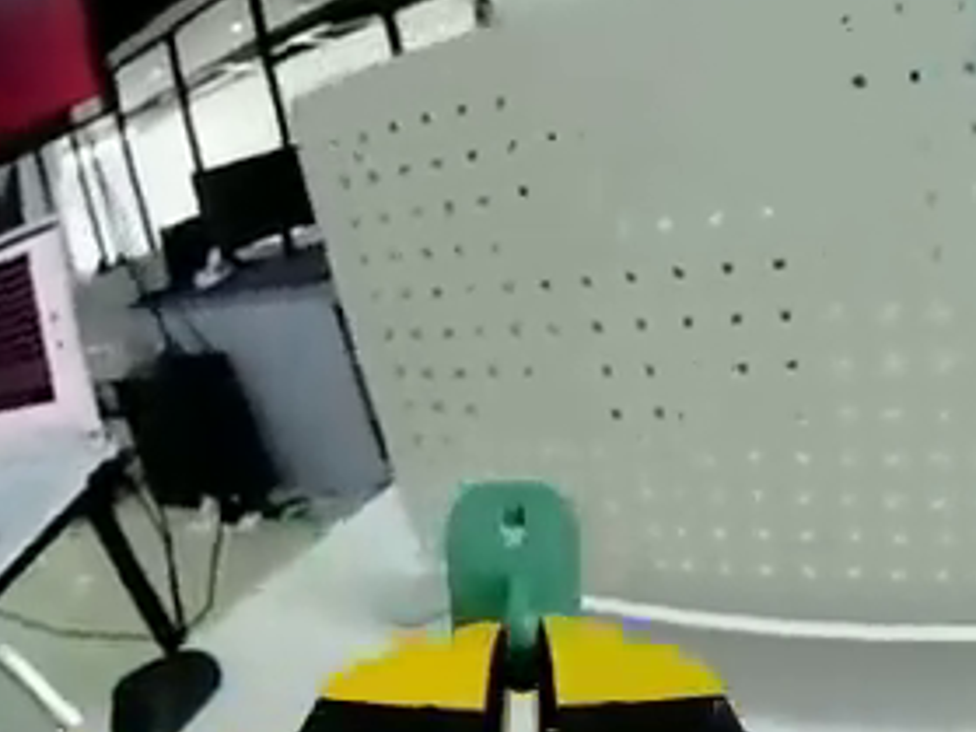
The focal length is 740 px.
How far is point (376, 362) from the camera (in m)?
0.497
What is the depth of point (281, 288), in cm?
225.3
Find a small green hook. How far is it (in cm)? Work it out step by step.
Location: (515, 555)
Edges: (446, 570), (579, 564)
Size in the image = sqrt((579 - 446)^2 + (570 - 564)^2) = 133 px
Real size ≈ 2.5 cm
Distance = focal length * real size / size in the image = 740 * 2.5 / 133 = 13.9 cm
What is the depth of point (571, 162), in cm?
37.2
